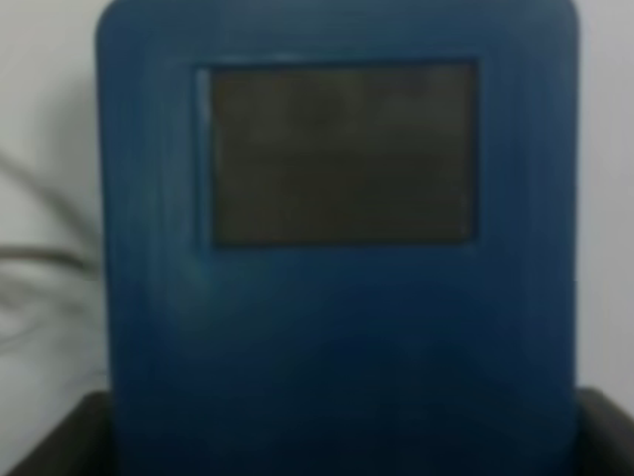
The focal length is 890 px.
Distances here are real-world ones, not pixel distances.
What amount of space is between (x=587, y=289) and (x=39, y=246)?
9.4 centimetres

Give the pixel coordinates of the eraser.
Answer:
(339, 317)

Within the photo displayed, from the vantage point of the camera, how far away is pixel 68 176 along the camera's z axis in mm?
154

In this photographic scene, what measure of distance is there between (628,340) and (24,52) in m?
0.114

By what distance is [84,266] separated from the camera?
0.154 meters

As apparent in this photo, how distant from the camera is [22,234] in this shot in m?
0.154

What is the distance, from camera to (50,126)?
15.4cm

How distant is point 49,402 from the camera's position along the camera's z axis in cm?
15.5

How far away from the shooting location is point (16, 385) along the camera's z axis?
0.507 ft

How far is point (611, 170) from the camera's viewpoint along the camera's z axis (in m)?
0.154

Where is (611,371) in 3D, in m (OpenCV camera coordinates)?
(0.050, 0.023, 0.154)

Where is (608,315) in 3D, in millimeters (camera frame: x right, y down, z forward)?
(49, 13, 154)

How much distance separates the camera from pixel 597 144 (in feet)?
0.505
